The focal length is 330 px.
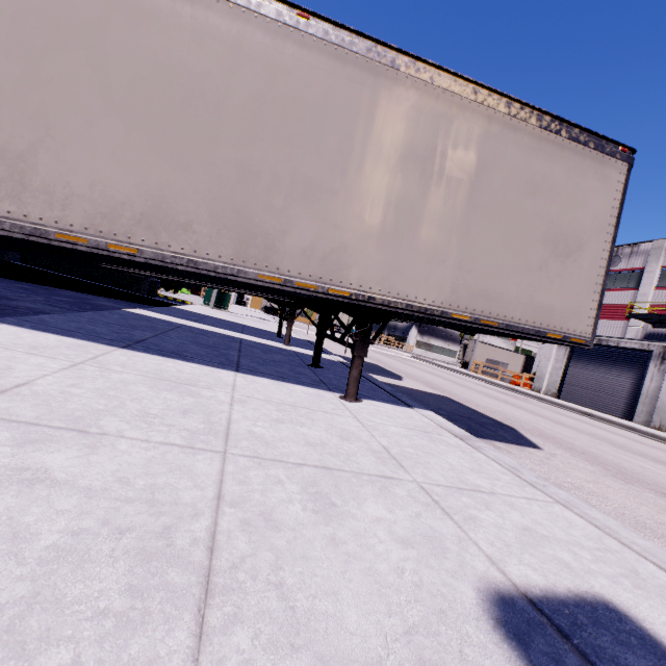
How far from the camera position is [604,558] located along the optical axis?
186 centimetres

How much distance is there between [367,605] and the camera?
1.09 meters

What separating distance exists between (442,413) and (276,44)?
20.5ft

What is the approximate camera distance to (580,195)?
178 inches

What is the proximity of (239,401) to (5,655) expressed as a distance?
2.22m

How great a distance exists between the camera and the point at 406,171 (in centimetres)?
387

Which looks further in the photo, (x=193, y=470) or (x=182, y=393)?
(x=182, y=393)

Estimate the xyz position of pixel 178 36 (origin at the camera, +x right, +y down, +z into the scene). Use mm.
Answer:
(-1471, -2818, 3170)

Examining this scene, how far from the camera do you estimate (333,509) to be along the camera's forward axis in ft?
5.26

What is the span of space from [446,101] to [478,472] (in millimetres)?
4048

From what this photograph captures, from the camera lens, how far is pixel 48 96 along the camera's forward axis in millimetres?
2961

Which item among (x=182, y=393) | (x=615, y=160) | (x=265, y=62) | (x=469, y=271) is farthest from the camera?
(x=615, y=160)

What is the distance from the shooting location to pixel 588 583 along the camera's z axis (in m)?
1.57

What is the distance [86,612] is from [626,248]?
1609 inches

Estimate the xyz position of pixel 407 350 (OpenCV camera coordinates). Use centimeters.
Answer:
(1333, 308, 5966)

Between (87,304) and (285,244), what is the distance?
11.3m

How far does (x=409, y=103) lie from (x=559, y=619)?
4493mm

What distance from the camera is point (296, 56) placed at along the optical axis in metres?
3.45

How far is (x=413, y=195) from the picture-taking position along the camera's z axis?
3914mm

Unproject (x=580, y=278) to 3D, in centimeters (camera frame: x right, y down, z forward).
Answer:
(345, -76, 464)

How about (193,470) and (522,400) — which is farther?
(522,400)

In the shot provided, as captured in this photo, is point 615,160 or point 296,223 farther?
point 615,160

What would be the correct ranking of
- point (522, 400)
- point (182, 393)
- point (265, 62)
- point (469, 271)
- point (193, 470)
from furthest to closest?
1. point (522, 400)
2. point (469, 271)
3. point (265, 62)
4. point (182, 393)
5. point (193, 470)
